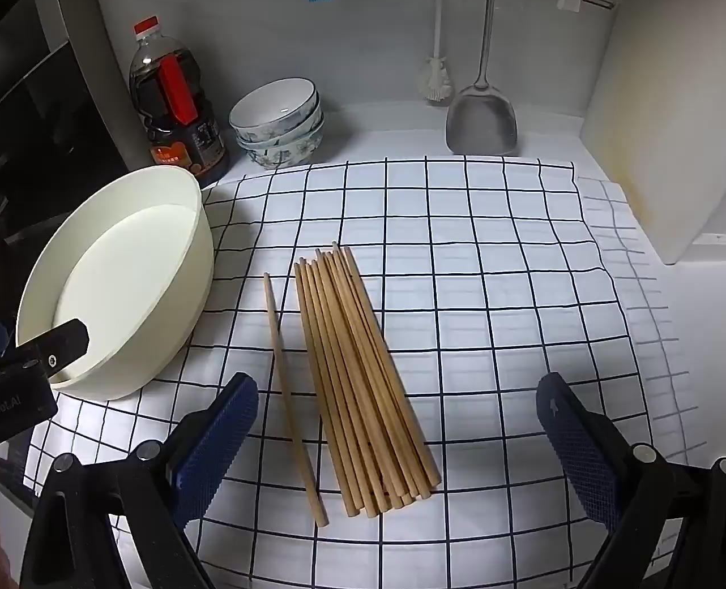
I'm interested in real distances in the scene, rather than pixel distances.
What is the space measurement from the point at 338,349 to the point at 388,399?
6.1 cm

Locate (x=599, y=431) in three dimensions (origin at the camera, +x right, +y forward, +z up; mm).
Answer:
(60, 69, -36)

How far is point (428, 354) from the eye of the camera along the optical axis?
0.283m

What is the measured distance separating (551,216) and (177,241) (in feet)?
1.415

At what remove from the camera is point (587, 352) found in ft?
0.855

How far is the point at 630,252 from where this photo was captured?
314 mm

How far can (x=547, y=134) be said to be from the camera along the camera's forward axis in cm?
45.2

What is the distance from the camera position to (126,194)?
1.236ft

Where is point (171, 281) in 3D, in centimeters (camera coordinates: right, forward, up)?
(-15.4, 25.0, 1.0)

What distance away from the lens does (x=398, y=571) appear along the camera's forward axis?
0.611 feet

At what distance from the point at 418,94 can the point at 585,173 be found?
0.872 feet

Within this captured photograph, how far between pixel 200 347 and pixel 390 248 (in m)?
0.211

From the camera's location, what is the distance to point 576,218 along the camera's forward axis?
34.8cm

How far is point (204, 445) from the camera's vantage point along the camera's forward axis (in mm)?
77

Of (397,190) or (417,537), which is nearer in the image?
(417,537)

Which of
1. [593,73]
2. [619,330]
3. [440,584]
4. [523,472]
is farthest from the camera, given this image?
[593,73]

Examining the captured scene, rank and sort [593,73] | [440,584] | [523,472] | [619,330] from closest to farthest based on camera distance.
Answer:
1. [440,584]
2. [523,472]
3. [619,330]
4. [593,73]

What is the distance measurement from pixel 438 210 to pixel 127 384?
36.1 centimetres

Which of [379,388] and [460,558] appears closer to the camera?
[460,558]

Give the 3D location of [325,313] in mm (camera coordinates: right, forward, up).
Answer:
(-34, 310, -17)

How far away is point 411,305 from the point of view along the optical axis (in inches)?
12.21

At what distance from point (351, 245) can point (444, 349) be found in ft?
0.470

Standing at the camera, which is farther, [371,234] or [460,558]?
[371,234]
